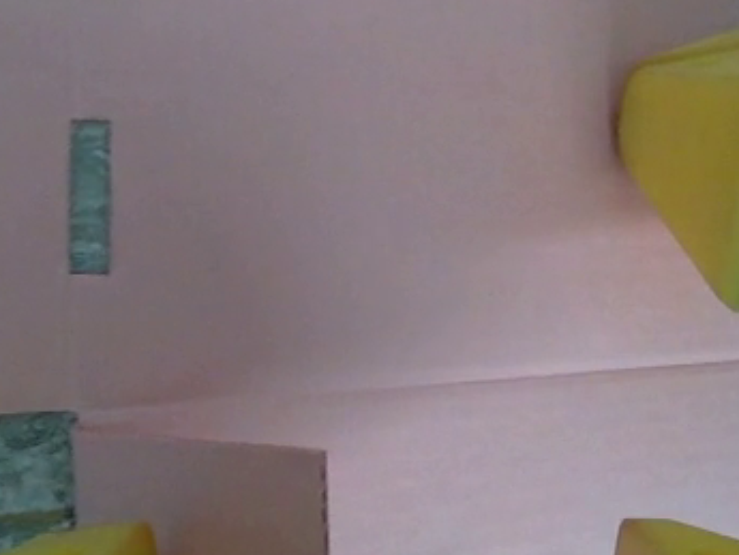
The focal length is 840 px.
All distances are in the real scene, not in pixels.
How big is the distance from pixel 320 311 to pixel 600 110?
61 mm

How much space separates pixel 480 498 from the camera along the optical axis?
0.14 meters

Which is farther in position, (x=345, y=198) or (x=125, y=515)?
(x=345, y=198)

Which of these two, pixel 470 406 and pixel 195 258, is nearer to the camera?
pixel 195 258

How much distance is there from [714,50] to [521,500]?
0.08 m

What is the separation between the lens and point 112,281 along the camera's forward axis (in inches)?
4.39

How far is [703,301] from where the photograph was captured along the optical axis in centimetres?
15.8

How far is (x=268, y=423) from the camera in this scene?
123mm

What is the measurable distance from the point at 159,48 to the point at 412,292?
52 mm

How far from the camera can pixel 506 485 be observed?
5.58 inches

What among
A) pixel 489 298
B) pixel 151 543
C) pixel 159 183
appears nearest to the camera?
pixel 151 543

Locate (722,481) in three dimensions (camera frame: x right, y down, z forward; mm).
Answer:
(69, 40, 164)

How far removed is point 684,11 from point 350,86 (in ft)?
0.22

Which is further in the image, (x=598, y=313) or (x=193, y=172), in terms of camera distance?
(x=598, y=313)

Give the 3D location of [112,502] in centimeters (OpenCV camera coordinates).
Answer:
(-3.2, 2.8, 10.6)

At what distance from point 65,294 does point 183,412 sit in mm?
23

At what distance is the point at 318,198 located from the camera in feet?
0.40

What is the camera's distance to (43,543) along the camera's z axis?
0.275 ft

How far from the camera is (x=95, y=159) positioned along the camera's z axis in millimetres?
109

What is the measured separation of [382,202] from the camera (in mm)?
127

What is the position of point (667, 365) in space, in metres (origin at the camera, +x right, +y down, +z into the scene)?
(0.055, 0.016, 0.155)

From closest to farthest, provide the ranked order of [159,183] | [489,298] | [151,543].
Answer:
[151,543]
[159,183]
[489,298]
